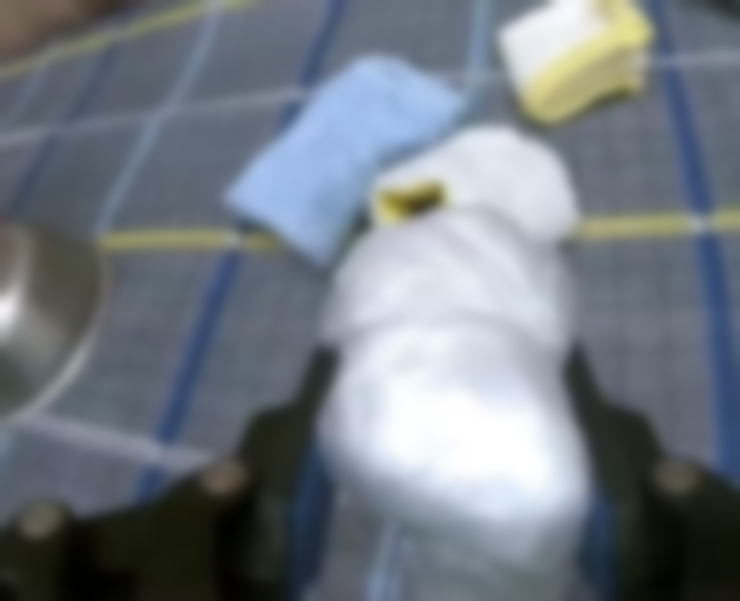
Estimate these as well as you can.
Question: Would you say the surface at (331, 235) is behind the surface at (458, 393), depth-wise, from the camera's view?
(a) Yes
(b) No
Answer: a

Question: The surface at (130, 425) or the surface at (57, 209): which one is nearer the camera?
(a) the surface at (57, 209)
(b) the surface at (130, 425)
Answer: b

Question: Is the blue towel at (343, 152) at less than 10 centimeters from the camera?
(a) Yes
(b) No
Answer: b

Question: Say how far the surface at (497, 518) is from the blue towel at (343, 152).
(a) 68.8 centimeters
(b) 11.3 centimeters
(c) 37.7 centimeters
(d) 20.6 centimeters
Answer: d

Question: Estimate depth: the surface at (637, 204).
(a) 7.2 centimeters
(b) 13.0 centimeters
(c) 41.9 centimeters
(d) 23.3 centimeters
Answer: d

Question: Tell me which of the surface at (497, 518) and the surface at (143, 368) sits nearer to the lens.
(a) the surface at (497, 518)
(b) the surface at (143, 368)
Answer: a

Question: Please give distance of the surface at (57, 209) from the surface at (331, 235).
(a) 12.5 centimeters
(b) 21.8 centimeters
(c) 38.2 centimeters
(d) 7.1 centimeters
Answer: b

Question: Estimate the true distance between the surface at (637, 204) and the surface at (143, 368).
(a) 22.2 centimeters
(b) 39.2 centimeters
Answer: a

